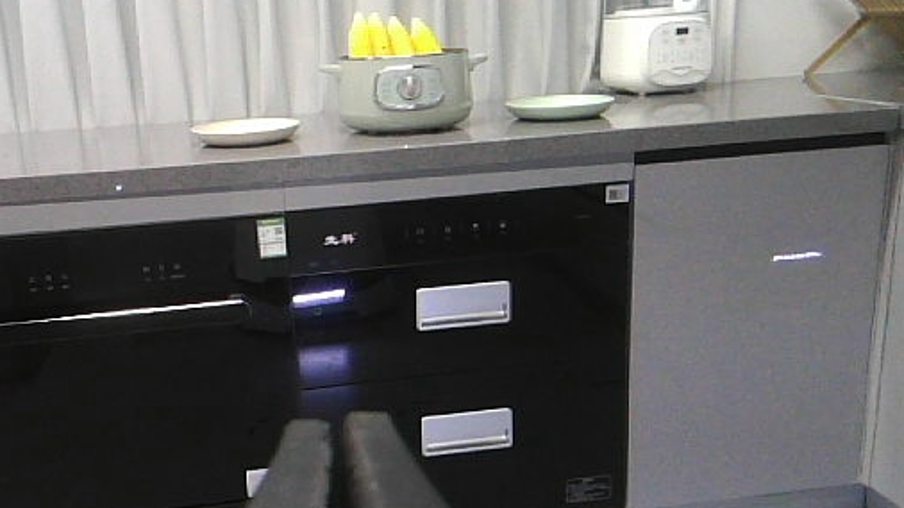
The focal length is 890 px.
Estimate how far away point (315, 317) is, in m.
1.486
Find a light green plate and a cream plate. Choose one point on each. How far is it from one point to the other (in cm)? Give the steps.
Light green plate: at (558, 104), depth ≈ 159.5 cm
Cream plate: at (247, 131), depth ≈ 162.7 cm
Difference across the image ≈ 55.9 cm
Depth difference = 162.7 − 159.5 = 3.2 cm
Distance = √(difference across the image² + depth difference²) = √(55.9² + 3.2²) = 56.0 cm
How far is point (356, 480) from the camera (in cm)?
10.1
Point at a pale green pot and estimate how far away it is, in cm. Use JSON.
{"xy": [404, 93], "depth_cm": 149.9}
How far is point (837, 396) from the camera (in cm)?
165.6
